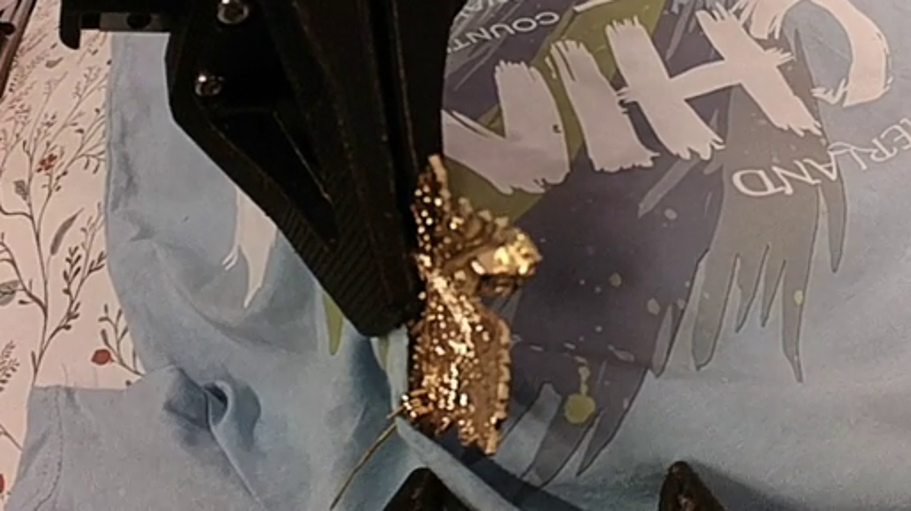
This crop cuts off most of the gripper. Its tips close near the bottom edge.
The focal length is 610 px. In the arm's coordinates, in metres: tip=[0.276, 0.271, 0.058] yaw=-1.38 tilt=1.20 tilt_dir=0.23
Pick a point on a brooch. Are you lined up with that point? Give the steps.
Brooch: pixel (459, 309)
Going straight down, the gripper lands at: (549, 491)
Gap right in the image ≈ -0.008 m
Gap up in the image ≈ 0.016 m
Image right, in the arm's axes = (cos(yaw), sin(yaw)) = (cos(-1.38), sin(-1.38)) = (0.190, -0.982)
Image up, in the arm's axes = (-sin(yaw), cos(yaw)) = (0.982, 0.190)
Move = gap right × image right + gap up × image up = -0.008 × (0.190, -0.982) + 0.016 × (0.982, 0.190) = (0.014, 0.011) m
Goal = tip + move = (0.276, 0.271) + (0.014, 0.011) = (0.290, 0.282) m
Length of the move = √(0.014² + 0.011²) = 0.018 m
Lined up (within 0.02 m)? 0.018 < 0.02, so yes
